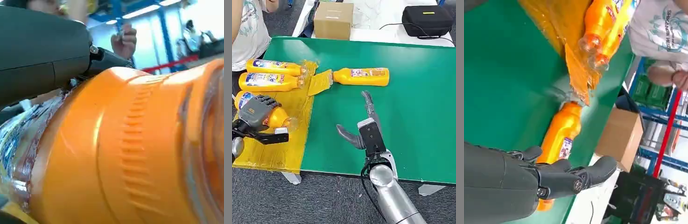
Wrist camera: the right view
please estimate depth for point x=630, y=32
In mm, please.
around 842 mm
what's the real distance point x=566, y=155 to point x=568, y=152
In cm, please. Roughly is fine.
around 1 cm
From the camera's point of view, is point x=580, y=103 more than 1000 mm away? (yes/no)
no
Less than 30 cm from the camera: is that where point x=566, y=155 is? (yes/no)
no
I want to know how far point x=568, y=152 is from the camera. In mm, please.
around 508 mm
